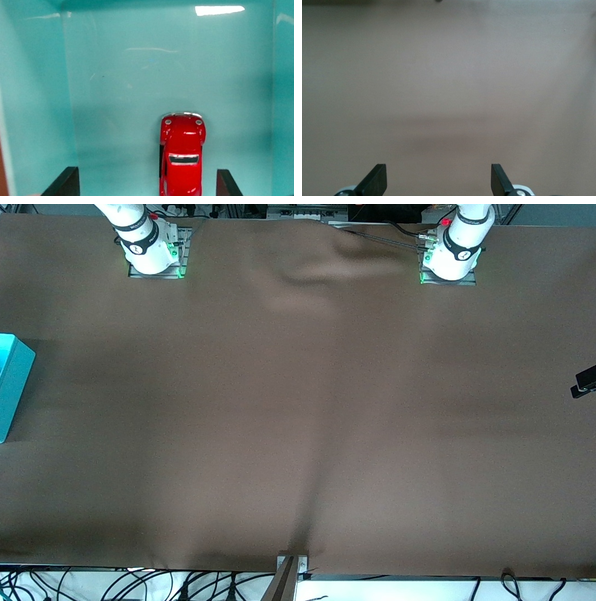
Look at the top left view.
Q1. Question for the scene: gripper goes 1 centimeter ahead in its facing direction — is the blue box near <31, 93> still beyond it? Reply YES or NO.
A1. YES

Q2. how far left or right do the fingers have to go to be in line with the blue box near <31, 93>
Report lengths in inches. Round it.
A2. left by 4 inches

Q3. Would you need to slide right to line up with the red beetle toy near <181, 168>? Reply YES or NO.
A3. YES

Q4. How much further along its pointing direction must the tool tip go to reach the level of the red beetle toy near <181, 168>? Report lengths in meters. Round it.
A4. approx. 0.06 meters

